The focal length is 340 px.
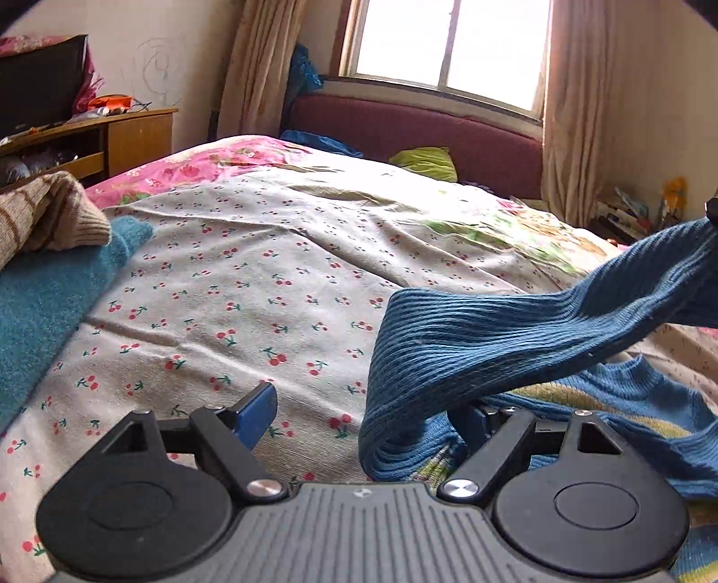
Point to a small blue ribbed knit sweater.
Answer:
(494, 341)

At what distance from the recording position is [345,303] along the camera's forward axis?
11.65 inches

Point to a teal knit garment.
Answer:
(50,310)

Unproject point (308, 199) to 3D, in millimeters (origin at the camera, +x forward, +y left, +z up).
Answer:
(452, 75, 158)

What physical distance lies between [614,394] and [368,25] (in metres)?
2.557

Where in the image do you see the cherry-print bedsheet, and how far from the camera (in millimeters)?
(251, 278), 270 millimeters

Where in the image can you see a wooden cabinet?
(121, 135)

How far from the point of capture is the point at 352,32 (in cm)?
169.6

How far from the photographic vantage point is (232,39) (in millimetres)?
1594

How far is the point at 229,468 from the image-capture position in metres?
0.065

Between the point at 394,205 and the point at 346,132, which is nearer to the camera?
the point at 394,205

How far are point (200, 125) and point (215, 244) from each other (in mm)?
2065

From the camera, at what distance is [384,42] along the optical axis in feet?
5.783

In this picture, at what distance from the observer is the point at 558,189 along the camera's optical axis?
1.575 meters

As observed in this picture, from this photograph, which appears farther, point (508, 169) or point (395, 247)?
point (508, 169)

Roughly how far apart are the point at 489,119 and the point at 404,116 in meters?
0.543

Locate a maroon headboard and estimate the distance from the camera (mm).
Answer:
(426,135), 1760 mm

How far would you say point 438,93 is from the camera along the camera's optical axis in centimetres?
175.0

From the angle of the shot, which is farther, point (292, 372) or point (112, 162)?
point (112, 162)

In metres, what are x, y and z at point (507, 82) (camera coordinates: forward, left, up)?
(1.701, -0.983, 1.535)

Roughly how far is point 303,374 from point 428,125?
1.961 m

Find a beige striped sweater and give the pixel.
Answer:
[45, 215]

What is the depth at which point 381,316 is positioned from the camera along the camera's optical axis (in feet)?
0.971
